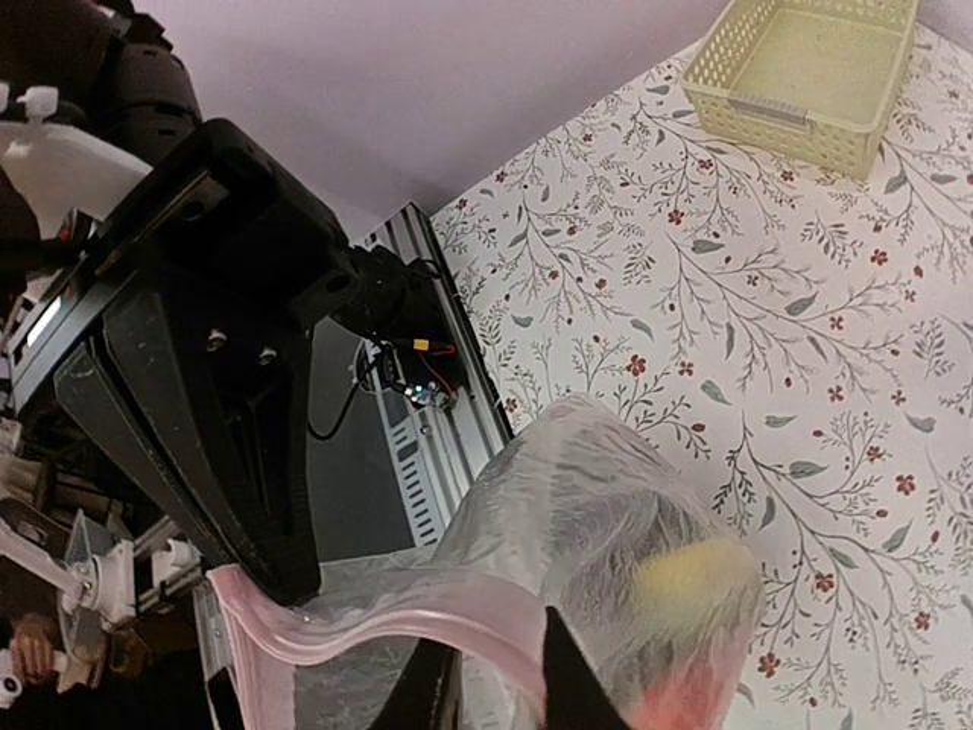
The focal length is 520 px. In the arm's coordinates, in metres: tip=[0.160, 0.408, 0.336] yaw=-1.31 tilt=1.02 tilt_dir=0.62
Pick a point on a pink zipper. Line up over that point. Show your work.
Pink zipper: at (327, 636)
Going straight down, the gripper lands at: (709, 597)
Error right in the picture ≈ -0.029 m
Error up in the picture ≈ -0.003 m
Picture right, in the arm's axes = (cos(yaw), sin(yaw)) = (cos(-1.31), sin(-1.31)) = (0.258, -0.966)
Picture up, in the arm's axes = (-sin(yaw), cos(yaw)) = (0.966, 0.258)
Move = error right * picture right + error up * picture up = -0.029 * (0.258, -0.966) + (-0.003) * (0.966, 0.258) = (-0.010, 0.027) m
Goal = tip + move = (0.160, 0.408) + (-0.010, 0.027) = (0.150, 0.435) m
Length of the move = sqrt((-0.010)^2 + 0.027^2) = 0.029 m
Lined up to begin with (within 0.02 m)? 0.029 >= 0.02, so no
